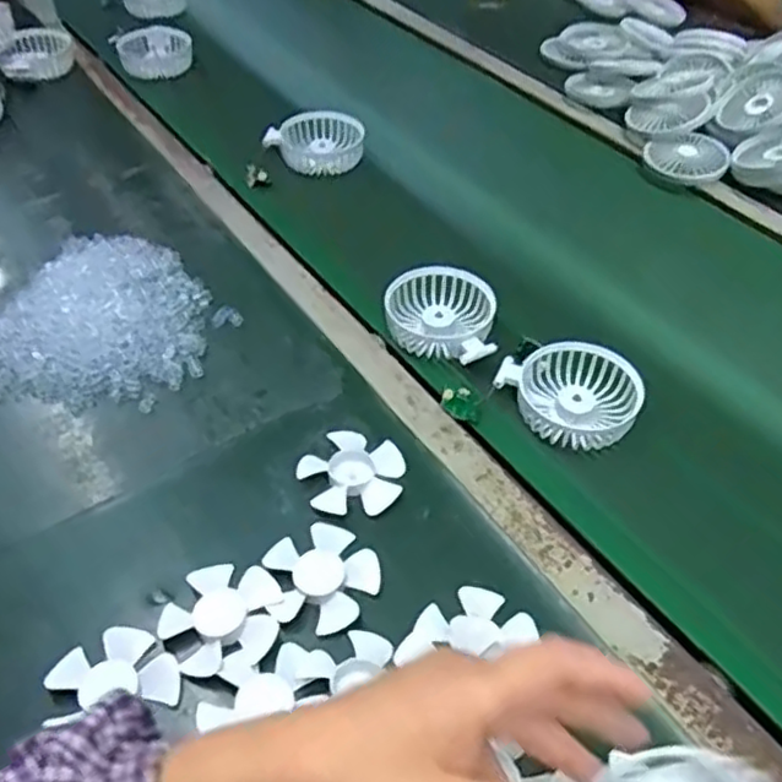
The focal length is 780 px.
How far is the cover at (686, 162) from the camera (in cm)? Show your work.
Opposite edges: (642, 158), (730, 158)
Physical size ≈ 9.8 cm
Apparent size = 730 - 642 = 88 px
Distance = focal length * physical size / apparent size = 780 * 9.8 / 88 = 86.9 cm
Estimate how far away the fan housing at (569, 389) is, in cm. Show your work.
Opposite edges: (493, 386), (645, 387)
Physical size ≈ 11.7 cm
Apparent size = sqrt((645 - 493)^2 + (387 - 386)^2) = 152 px
Distance = focal length * physical size / apparent size = 780 * 11.7 / 152 = 60.0 cm
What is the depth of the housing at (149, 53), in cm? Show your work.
Opposite edges: (116, 51), (193, 51)
Physical size ≈ 10.3 cm
Apparent size = 193 - 116 = 77 px
Distance = focal length * physical size / apparent size = 780 * 10.3 / 77 = 104.3 cm
